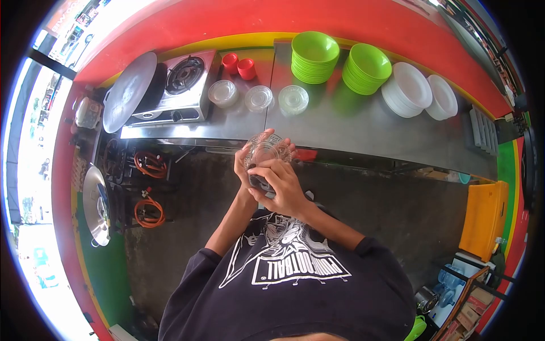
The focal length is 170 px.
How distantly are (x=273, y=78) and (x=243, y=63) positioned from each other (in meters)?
0.198

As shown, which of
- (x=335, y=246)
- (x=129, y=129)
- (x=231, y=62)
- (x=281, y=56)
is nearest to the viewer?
(x=335, y=246)

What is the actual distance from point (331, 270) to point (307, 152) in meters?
1.115

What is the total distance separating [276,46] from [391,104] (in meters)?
0.619

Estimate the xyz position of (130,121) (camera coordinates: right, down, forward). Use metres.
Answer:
(-0.804, -0.287, 0.727)

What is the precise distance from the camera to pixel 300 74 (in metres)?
0.621

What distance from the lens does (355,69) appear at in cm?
49.6

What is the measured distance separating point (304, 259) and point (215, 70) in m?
0.835

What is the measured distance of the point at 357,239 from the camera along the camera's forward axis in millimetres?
363

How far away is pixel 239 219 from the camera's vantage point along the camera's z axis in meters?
0.380

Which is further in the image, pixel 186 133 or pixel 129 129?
pixel 129 129

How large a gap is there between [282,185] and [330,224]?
151 millimetres

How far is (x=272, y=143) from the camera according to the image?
0.404 m

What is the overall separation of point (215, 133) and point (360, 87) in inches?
25.81

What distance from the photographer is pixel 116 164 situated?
1026 mm

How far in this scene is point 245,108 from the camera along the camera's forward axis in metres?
0.741

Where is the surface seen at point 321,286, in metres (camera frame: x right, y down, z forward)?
(0.071, 0.163, 0.198)

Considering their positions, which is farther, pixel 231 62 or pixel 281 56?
pixel 281 56

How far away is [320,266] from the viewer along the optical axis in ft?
0.821

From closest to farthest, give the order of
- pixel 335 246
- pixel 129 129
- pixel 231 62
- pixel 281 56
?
pixel 335 246 < pixel 231 62 < pixel 281 56 < pixel 129 129

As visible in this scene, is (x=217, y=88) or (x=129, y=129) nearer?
(x=217, y=88)

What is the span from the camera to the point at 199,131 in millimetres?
756

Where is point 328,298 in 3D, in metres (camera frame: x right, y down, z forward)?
(0.075, 0.167, 0.174)
